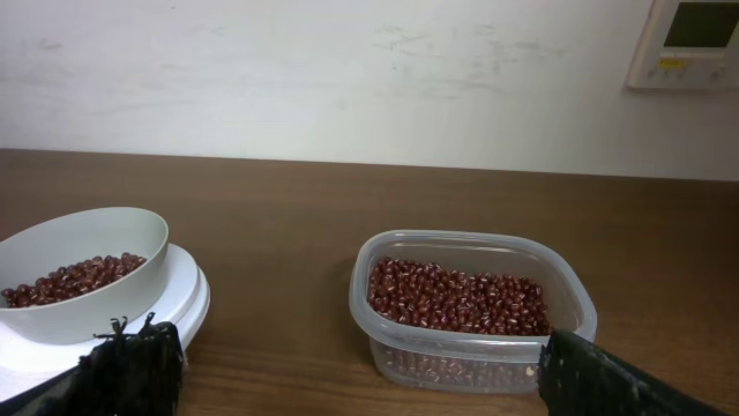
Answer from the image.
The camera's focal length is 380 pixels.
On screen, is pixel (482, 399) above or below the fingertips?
Below

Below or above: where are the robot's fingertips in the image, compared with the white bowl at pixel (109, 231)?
Below

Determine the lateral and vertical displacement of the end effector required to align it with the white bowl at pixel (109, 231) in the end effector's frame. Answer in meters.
Left by 0.23 meters; down by 0.08 meters

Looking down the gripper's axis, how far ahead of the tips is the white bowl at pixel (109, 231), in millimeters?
212 millimeters

